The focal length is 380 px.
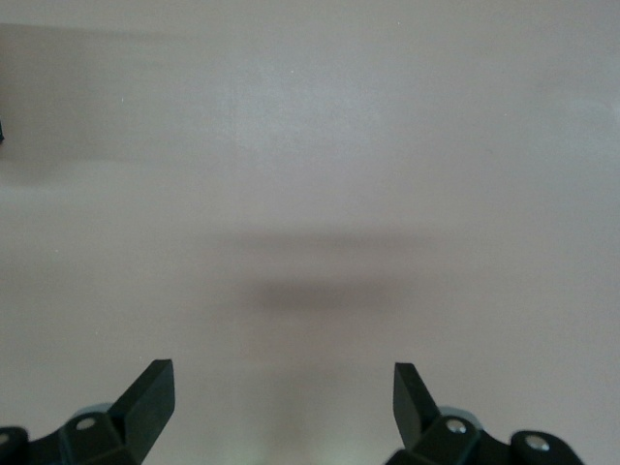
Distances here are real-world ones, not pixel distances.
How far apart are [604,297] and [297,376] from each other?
0.511m

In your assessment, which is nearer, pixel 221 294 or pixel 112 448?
pixel 112 448

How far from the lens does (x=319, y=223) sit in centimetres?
56.4

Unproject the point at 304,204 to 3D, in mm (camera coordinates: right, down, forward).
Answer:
(-12, -43, 559)

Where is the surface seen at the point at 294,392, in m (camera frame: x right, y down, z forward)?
(-0.030, 0.261, 0.613)

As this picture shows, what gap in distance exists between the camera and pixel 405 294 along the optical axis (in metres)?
0.588

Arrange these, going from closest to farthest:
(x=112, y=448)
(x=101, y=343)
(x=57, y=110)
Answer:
(x=112, y=448) < (x=57, y=110) < (x=101, y=343)

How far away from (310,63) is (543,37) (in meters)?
0.332

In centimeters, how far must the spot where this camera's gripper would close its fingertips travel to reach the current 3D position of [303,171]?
41.5

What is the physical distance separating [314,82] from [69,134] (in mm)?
358

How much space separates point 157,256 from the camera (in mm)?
567

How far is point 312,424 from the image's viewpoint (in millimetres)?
625

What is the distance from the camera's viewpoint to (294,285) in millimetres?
580

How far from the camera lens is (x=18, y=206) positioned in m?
0.549

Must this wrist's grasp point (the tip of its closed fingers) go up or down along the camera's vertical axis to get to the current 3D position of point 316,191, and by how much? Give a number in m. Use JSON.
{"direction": "up", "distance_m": 0.123}

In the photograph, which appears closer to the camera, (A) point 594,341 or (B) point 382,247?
(B) point 382,247

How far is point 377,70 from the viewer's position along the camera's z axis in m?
0.527

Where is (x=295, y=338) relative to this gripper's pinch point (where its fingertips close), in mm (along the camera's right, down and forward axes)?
(-16, 107, 432)

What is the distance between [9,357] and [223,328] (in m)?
0.345

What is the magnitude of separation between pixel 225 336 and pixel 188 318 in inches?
2.53

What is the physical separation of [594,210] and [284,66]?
0.516 meters

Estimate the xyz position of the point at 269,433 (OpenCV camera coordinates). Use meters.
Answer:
(-0.072, 0.335, 0.626)

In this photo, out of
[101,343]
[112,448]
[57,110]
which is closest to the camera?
[112,448]

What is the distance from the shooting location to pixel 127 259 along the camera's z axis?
1.861 feet

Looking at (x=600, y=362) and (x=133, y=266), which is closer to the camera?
(x=133, y=266)

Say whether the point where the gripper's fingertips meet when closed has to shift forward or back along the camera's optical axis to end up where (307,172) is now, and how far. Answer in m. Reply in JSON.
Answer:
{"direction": "forward", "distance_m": 0.387}

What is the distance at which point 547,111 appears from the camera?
1.782 ft
